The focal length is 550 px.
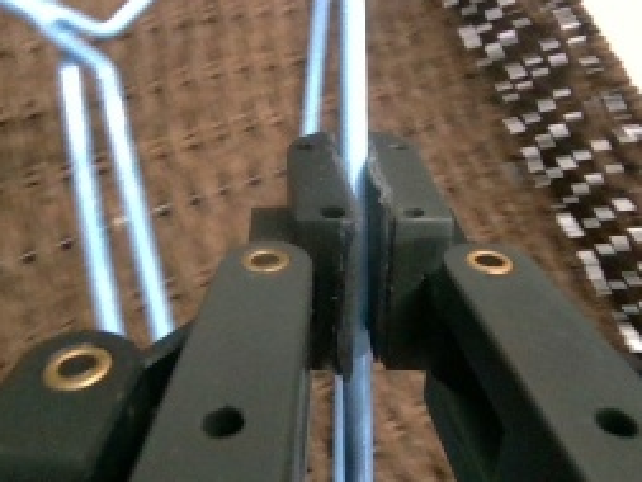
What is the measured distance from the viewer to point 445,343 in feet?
0.278

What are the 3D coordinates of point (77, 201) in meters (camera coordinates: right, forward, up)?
(-0.081, 0.182, 0.013)

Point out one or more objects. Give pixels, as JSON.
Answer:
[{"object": "blue wire", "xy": [353, 49]}]

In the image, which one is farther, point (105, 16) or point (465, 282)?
point (105, 16)

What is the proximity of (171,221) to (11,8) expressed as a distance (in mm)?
99

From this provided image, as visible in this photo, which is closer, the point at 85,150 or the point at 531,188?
the point at 85,150

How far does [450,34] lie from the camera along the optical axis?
0.261 meters

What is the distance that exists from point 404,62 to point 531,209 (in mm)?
86

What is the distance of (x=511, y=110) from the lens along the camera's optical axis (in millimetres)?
249

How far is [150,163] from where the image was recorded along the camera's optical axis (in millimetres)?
195

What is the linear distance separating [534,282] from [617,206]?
16.5cm

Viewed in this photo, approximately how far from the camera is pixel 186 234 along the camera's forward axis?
19.1 centimetres

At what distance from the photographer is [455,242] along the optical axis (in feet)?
0.288

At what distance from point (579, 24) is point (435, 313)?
0.578 feet

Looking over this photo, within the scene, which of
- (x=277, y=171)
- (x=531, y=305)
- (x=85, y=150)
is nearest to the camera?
(x=531, y=305)

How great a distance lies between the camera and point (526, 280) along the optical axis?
0.076 metres

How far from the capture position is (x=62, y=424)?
2.12 inches

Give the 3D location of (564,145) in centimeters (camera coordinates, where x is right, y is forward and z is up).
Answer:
(10.1, 22.8, 3.9)
